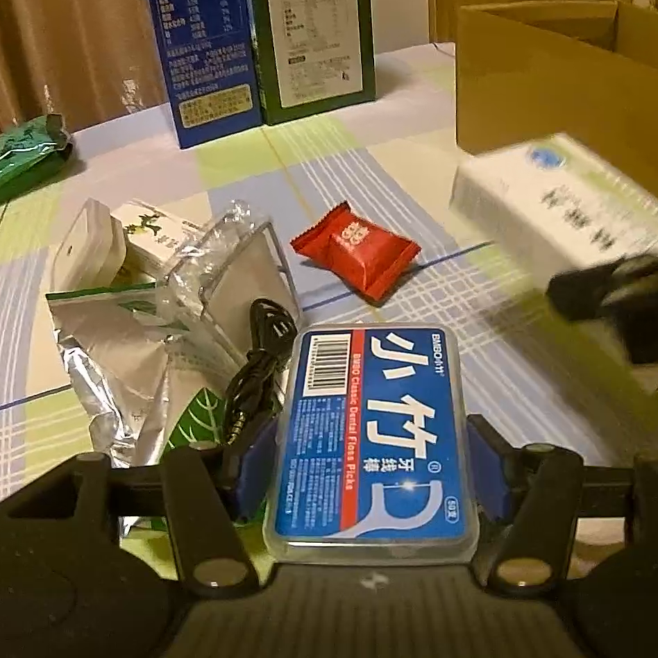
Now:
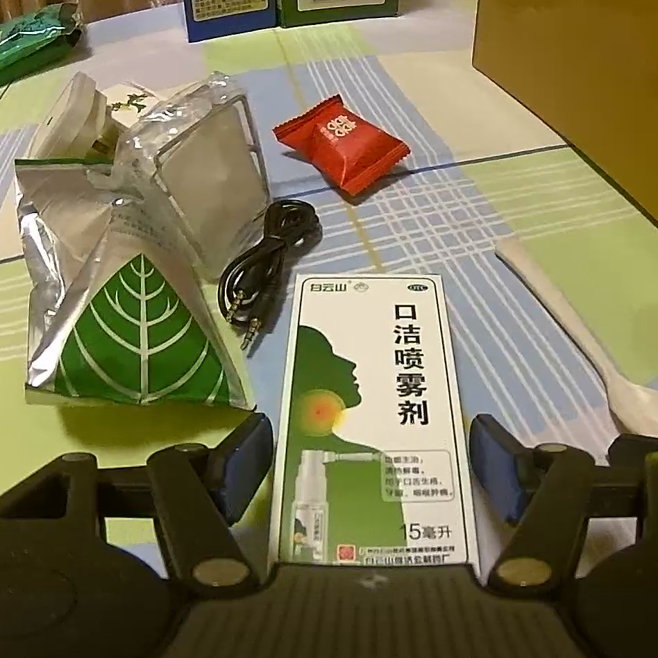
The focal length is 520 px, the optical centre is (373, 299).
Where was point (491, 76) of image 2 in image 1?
[476, 154]
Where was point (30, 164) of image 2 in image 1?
[61, 298]
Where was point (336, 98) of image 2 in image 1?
[344, 205]
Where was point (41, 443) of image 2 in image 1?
hidden
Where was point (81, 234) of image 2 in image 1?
[136, 371]
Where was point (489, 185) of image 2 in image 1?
[496, 269]
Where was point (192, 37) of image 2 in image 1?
[183, 144]
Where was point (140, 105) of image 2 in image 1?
[155, 227]
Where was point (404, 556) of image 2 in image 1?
hidden
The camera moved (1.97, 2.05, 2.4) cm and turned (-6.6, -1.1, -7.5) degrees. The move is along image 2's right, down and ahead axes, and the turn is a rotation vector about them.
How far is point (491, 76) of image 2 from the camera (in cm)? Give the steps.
Same point in image 1: (476, 154)
Lens distortion: too large to triangulate
Depth by eye ≈ 37.3 cm
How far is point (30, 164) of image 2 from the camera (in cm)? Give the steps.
Same point in image 1: (61, 298)
Lens distortion: too large to triangulate
Depth by eye ≈ 22.5 cm
